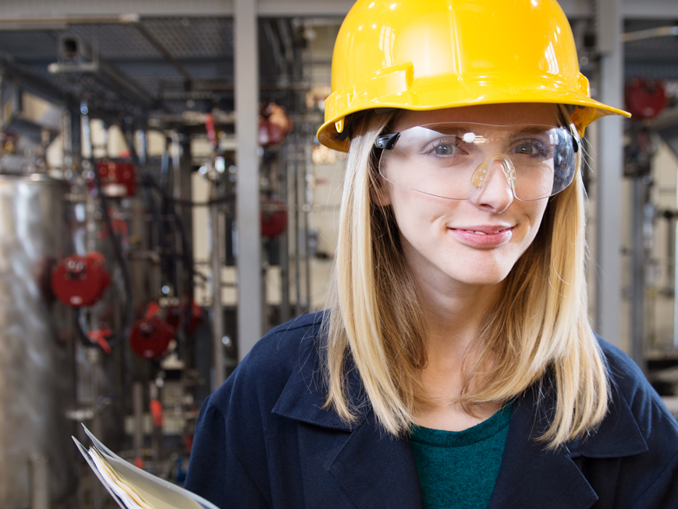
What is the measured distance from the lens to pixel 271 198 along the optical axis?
11.6 feet

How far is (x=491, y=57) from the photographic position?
73 cm

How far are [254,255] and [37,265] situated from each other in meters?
1.06

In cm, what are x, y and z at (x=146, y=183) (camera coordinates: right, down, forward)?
(-108, -40, 311)

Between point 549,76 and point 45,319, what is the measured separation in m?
2.35

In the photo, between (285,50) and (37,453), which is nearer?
(37,453)

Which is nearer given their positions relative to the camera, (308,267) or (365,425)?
(365,425)

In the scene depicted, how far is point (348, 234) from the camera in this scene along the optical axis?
2.75 ft

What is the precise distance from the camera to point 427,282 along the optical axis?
0.84m

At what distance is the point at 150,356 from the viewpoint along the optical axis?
2977 mm

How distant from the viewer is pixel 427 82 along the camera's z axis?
0.74 m

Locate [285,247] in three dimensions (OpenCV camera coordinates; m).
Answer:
(-0.35, -0.04, 3.65)

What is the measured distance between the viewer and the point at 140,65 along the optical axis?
10.7 feet

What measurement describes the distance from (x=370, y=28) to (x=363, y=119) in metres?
0.12

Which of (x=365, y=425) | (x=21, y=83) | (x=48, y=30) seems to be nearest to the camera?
(x=365, y=425)

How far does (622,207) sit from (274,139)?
491cm

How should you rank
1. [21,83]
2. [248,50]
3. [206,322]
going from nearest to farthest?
[248,50]
[21,83]
[206,322]

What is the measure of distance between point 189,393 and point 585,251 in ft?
10.0

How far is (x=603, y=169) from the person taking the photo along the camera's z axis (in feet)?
6.89

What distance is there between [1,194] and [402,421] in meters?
2.21

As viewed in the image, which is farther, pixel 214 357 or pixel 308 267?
pixel 308 267

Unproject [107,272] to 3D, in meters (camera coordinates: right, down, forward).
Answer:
(-1.05, 0.08, 2.50)

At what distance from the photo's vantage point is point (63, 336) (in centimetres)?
252
